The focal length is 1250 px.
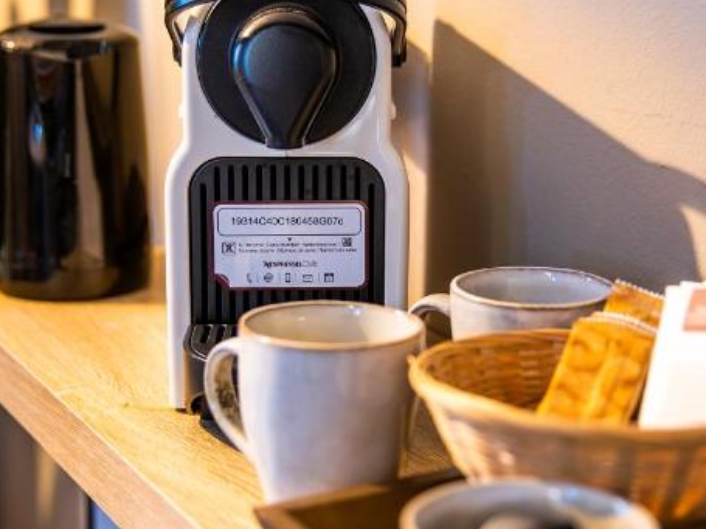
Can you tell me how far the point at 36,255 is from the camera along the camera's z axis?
1.30 metres

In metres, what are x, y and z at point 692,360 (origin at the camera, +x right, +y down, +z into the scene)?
(0.17, 0.05, 0.62)

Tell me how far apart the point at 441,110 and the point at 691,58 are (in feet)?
1.02

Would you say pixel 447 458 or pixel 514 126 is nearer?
pixel 447 458

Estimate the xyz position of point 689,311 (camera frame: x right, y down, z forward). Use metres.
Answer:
(0.17, 0.02, 0.64)

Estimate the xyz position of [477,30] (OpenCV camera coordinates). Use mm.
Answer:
(104, -197, 1046)

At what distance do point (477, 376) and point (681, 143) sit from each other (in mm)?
270

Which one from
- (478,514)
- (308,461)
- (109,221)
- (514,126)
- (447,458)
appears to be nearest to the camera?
(478,514)

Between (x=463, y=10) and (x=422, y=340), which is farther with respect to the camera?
(x=463, y=10)

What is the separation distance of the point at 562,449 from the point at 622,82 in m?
0.42

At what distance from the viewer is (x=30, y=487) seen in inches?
76.3

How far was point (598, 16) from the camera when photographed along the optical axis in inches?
36.0

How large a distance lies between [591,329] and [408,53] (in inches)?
19.7

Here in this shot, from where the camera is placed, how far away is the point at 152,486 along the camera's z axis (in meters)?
0.82

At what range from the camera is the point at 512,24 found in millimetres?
1006

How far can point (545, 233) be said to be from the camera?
997mm

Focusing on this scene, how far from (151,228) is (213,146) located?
58 cm

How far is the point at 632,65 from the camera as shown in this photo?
888 mm

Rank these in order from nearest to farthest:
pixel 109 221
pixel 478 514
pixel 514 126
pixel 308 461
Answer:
pixel 478 514 → pixel 308 461 → pixel 514 126 → pixel 109 221

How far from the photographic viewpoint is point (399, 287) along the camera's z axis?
922 millimetres

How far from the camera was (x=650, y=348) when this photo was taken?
2.18 feet

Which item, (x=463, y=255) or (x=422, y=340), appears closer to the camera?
(x=422, y=340)

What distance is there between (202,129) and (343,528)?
14.2 inches
